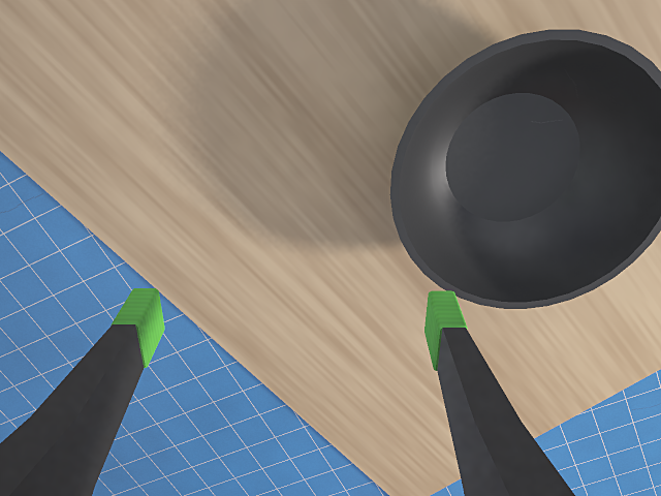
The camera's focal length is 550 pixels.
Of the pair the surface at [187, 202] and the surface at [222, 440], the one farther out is the surface at [222, 440].
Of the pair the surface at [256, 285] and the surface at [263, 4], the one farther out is the surface at [256, 285].
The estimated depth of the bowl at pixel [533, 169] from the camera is 21 cm.
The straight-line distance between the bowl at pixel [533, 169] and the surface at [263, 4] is 12 cm.
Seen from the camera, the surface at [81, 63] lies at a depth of 20 cm.
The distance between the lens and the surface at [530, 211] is 22 cm.
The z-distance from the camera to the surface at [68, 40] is 20 cm.
